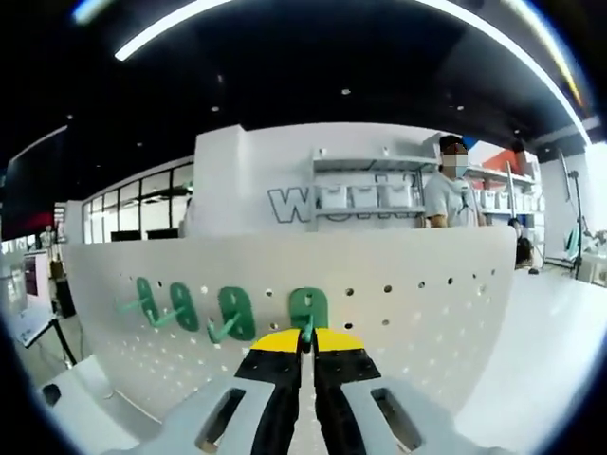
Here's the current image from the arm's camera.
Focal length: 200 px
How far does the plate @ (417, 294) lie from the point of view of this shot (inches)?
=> The camera is 5 inches from the plate @ (417, 294).
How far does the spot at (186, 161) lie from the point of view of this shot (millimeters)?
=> Estimated at 3128 millimeters.
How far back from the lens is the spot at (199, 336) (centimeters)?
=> About 14 centimeters from the camera.
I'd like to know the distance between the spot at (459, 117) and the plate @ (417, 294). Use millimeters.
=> It's about 3244 millimeters.
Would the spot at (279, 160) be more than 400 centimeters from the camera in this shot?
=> no
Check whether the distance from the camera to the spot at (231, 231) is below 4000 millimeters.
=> yes
